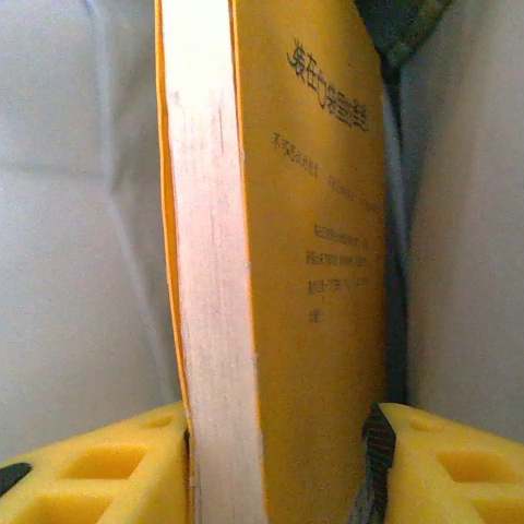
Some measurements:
[INFO] the book at x=307, y=217 distance along gripper axis: 0.7 inches
[INFO] the book at x=307, y=217 vertical displacement from end effector boresight, wrist camera: 1.6 inches up
